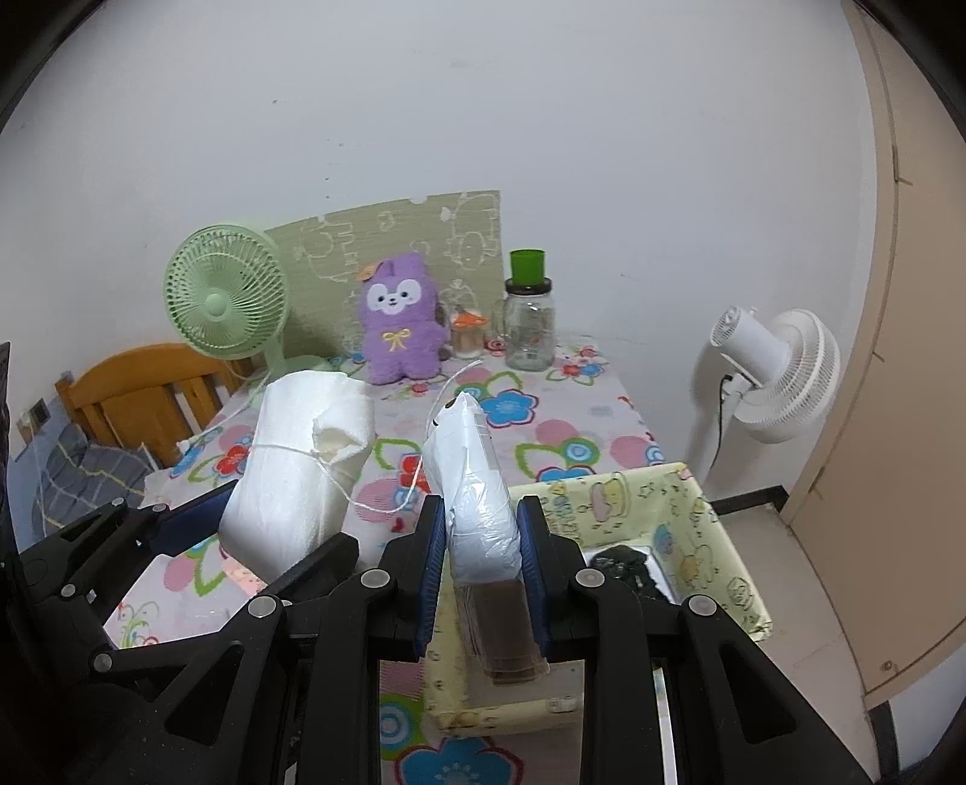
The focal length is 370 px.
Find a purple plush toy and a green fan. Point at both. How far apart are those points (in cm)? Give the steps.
Purple plush toy: pixel (404, 339), depth ≈ 55.9 cm
Green fan: pixel (226, 287), depth ≈ 40.1 cm
Difference in the image plane ≈ 23.6 cm
Depth difference = 55.9 - 40.1 = 15.8 cm
Distance = sqrt(difference in the image plane^2 + depth difference^2) = sqrt(23.6^2 + 15.8^2) = 28.4 cm
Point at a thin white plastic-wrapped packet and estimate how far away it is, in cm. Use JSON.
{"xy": [460, 464], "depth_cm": 11.4}
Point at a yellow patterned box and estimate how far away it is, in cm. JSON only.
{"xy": [658, 508], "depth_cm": 27.1}
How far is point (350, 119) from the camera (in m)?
0.457
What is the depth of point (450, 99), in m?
0.450
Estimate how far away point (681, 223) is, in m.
0.569
